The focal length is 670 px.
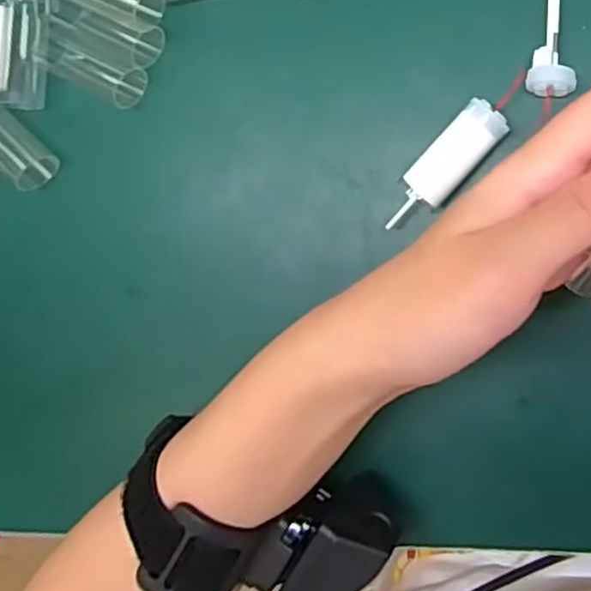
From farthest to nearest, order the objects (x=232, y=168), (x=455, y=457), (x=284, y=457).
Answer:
(x=232, y=168) → (x=455, y=457) → (x=284, y=457)

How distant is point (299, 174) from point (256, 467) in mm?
131

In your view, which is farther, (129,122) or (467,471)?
(129,122)

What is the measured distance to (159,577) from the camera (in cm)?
27.9

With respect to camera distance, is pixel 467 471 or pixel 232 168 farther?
pixel 232 168

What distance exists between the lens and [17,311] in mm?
371

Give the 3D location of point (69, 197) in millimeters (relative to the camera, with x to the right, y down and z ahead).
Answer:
(-107, -52, 360)

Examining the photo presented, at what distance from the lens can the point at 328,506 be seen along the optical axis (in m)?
0.293

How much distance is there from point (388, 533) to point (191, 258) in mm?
152

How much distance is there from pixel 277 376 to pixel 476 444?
0.358ft

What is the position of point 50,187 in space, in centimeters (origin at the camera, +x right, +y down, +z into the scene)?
(-11.5, -5.7, 36.0)

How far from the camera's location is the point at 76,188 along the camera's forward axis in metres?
0.358

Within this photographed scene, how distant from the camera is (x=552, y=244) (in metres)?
0.177

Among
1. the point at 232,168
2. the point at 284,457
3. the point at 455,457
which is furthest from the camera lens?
the point at 232,168

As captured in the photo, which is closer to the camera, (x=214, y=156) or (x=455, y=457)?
(x=455, y=457)

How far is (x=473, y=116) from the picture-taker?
26.2 cm

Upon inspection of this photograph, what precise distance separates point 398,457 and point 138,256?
156 millimetres

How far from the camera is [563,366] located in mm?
279

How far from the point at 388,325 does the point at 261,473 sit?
0.081m

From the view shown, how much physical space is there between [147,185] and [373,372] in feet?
0.595

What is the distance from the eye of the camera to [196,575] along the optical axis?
27.6 cm

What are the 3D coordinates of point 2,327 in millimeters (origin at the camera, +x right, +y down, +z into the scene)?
(-136, 10, 375)

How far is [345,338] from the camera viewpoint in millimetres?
219
